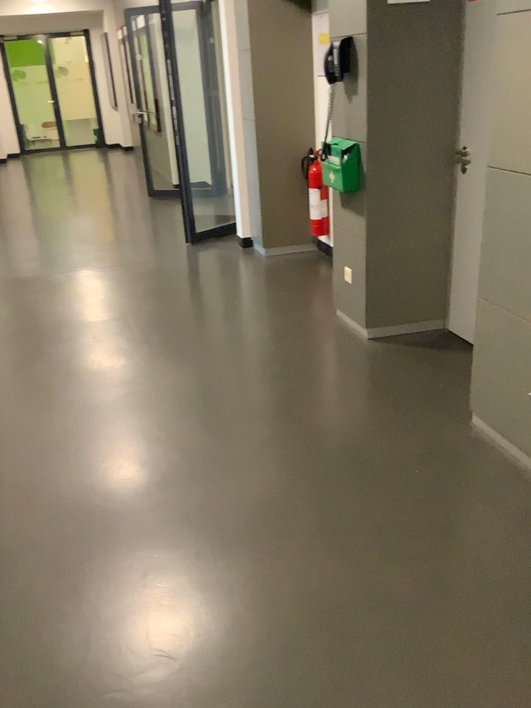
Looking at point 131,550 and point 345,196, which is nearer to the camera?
point 131,550

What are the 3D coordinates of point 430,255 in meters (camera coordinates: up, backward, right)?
(0.55, -3.87, 0.92)

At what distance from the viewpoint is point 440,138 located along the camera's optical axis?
11.9ft

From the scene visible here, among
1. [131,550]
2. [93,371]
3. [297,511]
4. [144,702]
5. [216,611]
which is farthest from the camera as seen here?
[93,371]

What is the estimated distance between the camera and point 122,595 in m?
2.13

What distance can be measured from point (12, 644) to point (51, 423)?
1.41 meters

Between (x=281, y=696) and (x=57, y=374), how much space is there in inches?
97.6

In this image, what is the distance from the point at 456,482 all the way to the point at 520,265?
83 cm

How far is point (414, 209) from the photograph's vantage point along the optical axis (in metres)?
3.78

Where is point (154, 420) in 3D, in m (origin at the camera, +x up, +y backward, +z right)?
(-0.31, -3.21, -0.52)

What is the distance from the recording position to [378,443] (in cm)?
291

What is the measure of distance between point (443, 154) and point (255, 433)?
71.5 inches

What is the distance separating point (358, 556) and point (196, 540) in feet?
1.83

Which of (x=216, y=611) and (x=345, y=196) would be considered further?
(x=345, y=196)

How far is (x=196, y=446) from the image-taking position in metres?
2.97

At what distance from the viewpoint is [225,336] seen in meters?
4.16

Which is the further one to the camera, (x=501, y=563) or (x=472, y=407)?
(x=472, y=407)

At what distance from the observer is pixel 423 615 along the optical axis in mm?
1981

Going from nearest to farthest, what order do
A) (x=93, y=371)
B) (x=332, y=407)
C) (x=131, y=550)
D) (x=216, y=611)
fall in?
(x=216, y=611) → (x=131, y=550) → (x=332, y=407) → (x=93, y=371)

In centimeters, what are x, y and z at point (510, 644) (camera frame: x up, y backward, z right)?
(-79, -186, 67)

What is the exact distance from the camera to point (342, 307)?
4.16 meters

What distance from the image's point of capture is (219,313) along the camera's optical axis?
455 cm

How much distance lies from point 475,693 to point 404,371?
1991mm
